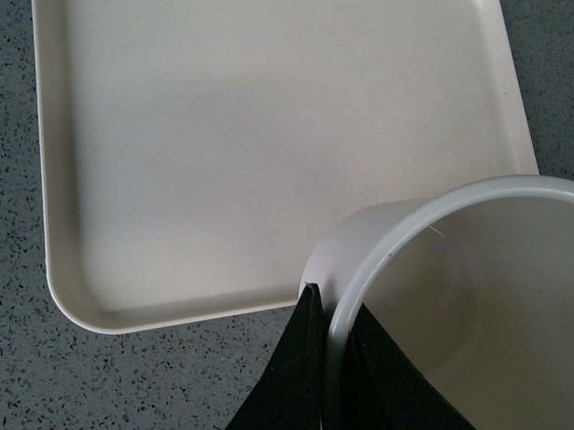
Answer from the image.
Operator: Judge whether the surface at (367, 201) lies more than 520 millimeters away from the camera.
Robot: no
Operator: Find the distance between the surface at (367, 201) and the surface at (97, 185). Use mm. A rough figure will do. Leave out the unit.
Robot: 153
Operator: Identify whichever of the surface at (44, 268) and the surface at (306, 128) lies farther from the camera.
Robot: surface at (306, 128)
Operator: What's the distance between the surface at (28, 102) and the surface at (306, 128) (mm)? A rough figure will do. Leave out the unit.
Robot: 154
